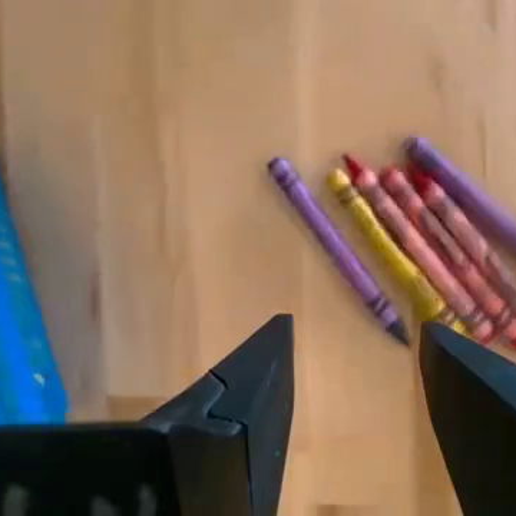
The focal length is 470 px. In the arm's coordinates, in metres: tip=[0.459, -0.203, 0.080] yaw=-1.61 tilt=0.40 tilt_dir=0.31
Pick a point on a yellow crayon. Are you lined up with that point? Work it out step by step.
Yellow crayon: at (433, 310)
Where the gripper would land: (378, 309)
Error right in the image ≈ 0.020 m
Error up in the image ≈ 0.000 m
Image right, in the arm's axes = (cos(yaw), sin(yaw)) = (cos(-1.61), sin(-1.61)) = (-0.039, -0.999)
Image up, in the arm's axes = (-sin(yaw), cos(yaw)) = (0.999, -0.039)
Move = error right × image right + error up × image up = 0.020 × (-0.039, -0.999) + 0.000 × (0.999, -0.039) = (-0.001, -0.020) m
Target = tip + move = (0.459, -0.203) + (-0.001, -0.020) = (0.458, -0.223) m
Distance to move = √((-0.001)² + (-0.020)²) = 0.02002 m
Lined up (within 0.02 m)? 0.02002 ≥ 0.02, so no
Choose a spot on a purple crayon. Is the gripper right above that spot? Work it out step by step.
Purple crayon: at (283, 172)
Where the gripper would land: (378, 309)
Error right in the image ≈ -0.039 m
Error up in the image ≈ 0.055 m
Image right, in the arm's axes = (cos(yaw), sin(yaw)) = (cos(-1.61), sin(-1.61)) = (-0.039, -0.999)
Image up, in the arm's axes = (-sin(yaw), cos(yaw)) = (0.999, -0.039)
Move = error right × image right + error up × image up = -0.039 × (-0.039, -0.999) + 0.055 × (0.999, -0.039) = (0.056, 0.037) m
Target = tip + move = (0.459, -0.203) + (0.056, 0.037) = (0.515, -0.166) m
Distance to move = √(0.056² + 0.037²) = 0.067 m
Lined up (within 0.02 m)? 0.067 ≥ 0.02, so no
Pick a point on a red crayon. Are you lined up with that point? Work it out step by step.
Red crayon: at (394, 181)
Where the gripper would land: (378, 309)
Error right in the image ≈ 0.006 m
Error up in the image ≈ 0.049 m
Image right, in the arm's axes = (cos(yaw), sin(yaw)) = (cos(-1.61), sin(-1.61)) = (-0.039, -0.999)
Image up, in the arm's axes = (-sin(yaw), cos(yaw)) = (0.999, -0.039)
Move = error right × image right + error up × image up = 0.006 × (-0.039, -0.999) + 0.049 × (0.999, -0.039) = (0.049, -0.008) m
Target = tip + move = (0.459, -0.203) + (0.049, -0.008) = (0.508, -0.211) m
Distance to move = √(0.049² + (-0.008)²) = 0.050 m
Lined up (within 0.02 m)? 0.050 ≥ 0.02, so no
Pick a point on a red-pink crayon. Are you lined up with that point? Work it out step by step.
Red-pink crayon: at (394, 220)
Where the gripper would land: (378, 309)
Error right in the image ≈ 0.006 m
Error up in the image ≈ 0.034 m
Image right, in the arm's axes = (cos(yaw), sin(yaw)) = (cos(-1.61), sin(-1.61)) = (-0.039, -0.999)
Image up, in the arm's axes = (-sin(yaw), cos(yaw)) = (0.999, -0.039)
Move = error right × image right + error up × image up = 0.006 × (-0.039, -0.999) + 0.034 × (0.999, -0.039) = (0.034, -0.007) m
Target = tip + move = (0.459, -0.203) + (0.034, -0.007) = (0.493, -0.210) m
Distance to move = √(0.034² + (-0.007)²) = 0.035 m
Lined up (within 0.02 m)? 0.035 ≥ 0.02, so no
